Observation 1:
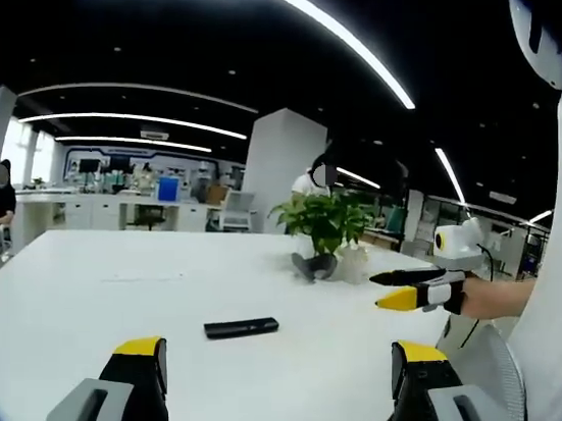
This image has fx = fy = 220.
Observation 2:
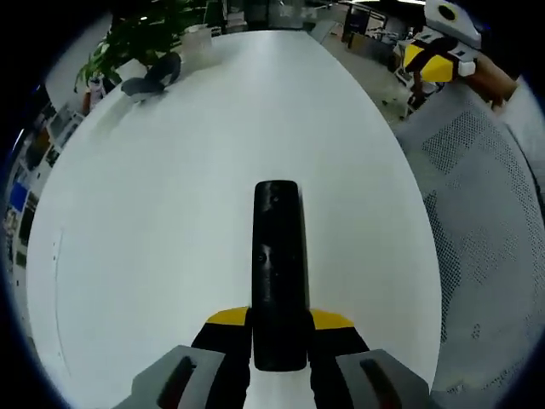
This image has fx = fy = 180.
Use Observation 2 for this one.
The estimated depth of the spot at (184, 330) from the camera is 0.4 ft.
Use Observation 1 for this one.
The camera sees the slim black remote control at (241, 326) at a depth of 1.2 ft.
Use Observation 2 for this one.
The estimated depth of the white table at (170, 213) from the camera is 0.5 ft.
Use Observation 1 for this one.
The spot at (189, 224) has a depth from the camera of 8.2 ft.
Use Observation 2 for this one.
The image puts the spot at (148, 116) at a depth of 0.8 ft.
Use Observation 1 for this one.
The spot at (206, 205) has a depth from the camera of 8.5 ft.
